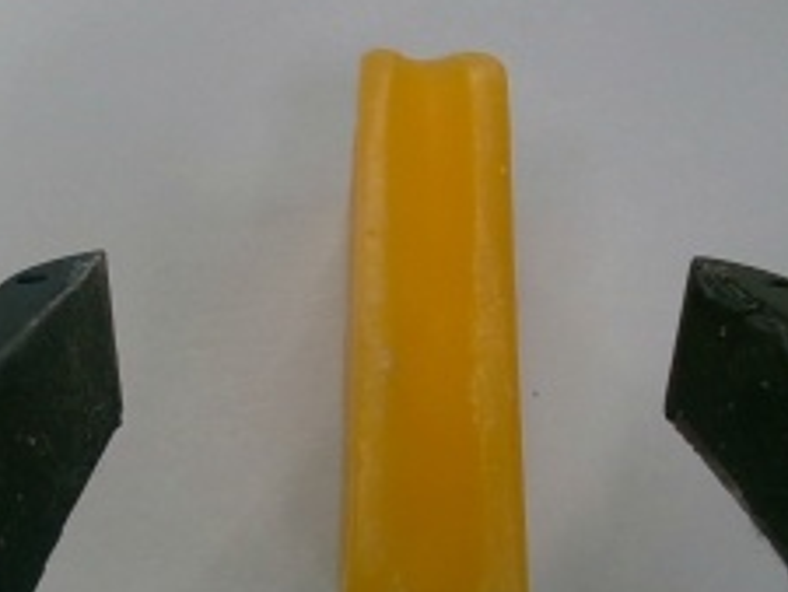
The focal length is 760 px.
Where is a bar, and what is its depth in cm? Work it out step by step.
Location: (436, 355)
Edges: (348, 346), (516, 346)
Size in pixels = 516 - 348 = 168 px
Real size ≈ 2.9 cm
Depth = focal length × real size / size in pixels = 760 × 2.9 / 168 = 13.1 cm
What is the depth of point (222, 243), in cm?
20.9
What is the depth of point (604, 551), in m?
0.189
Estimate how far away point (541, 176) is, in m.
0.216
